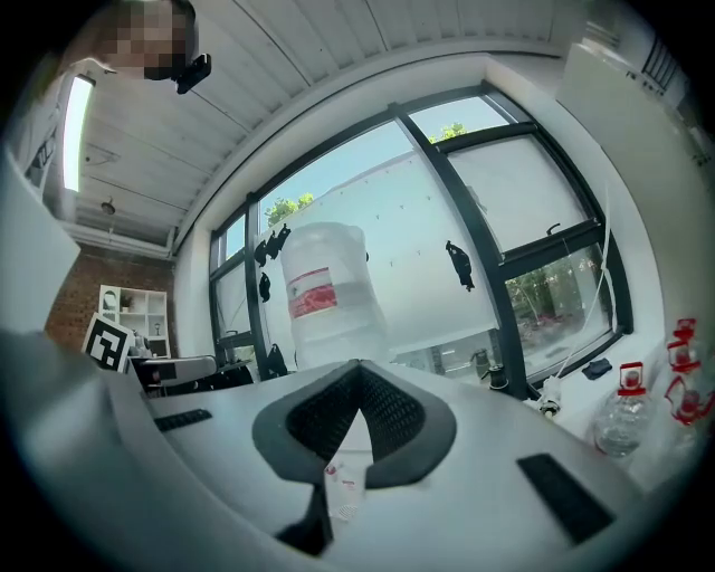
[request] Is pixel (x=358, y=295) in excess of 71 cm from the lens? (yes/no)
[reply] No
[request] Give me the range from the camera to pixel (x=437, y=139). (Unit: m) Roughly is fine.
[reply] Approximately 0.93 m
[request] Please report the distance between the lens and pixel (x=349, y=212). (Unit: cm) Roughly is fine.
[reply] Approximately 117 cm
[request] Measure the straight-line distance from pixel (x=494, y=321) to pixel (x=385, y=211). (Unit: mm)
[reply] Approximately 910 mm
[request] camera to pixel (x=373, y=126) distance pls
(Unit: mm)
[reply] Approximately 1190 mm
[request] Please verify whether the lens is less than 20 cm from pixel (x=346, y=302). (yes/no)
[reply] No
